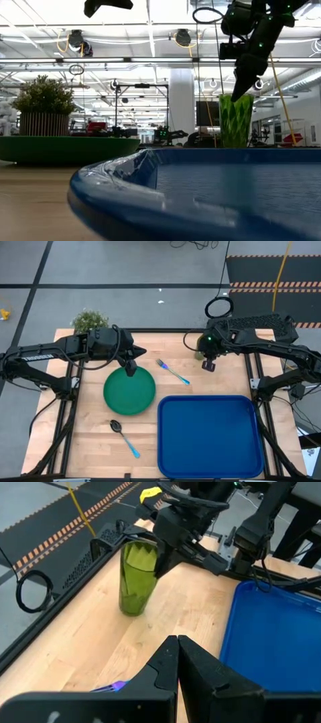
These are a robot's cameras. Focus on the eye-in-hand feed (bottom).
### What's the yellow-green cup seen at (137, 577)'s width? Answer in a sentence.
I'd put it at 7.3 cm.

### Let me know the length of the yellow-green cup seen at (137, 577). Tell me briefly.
Somewhere around 17.0 cm.

